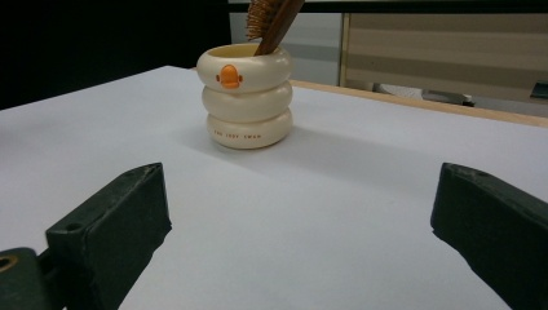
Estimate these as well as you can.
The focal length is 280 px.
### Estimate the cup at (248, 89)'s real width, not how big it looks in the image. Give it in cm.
About 9.6cm.

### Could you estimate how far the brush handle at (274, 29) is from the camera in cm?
About 25.9cm.

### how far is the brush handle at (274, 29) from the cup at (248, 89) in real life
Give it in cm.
About 6.0cm.

